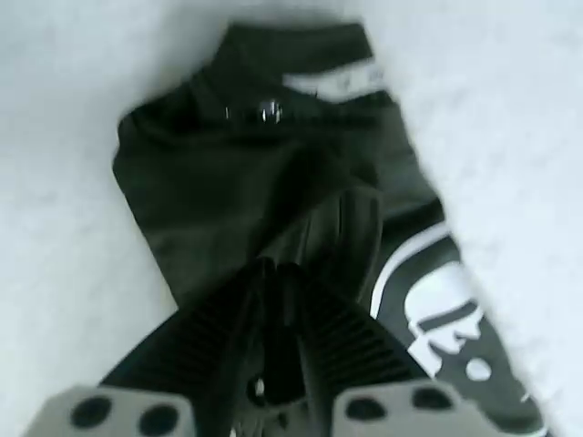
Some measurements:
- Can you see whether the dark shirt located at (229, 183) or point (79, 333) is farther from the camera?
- Point (79, 333)
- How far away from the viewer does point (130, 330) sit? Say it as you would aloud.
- Nineteen centimetres
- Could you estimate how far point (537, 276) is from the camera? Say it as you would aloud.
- Twenty centimetres
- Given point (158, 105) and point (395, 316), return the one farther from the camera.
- Point (395, 316)
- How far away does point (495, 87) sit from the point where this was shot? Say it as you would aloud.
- Eighteen centimetres
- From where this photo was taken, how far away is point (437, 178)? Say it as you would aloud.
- Eighteen centimetres
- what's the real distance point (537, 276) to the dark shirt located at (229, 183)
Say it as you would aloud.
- Fifteen centimetres
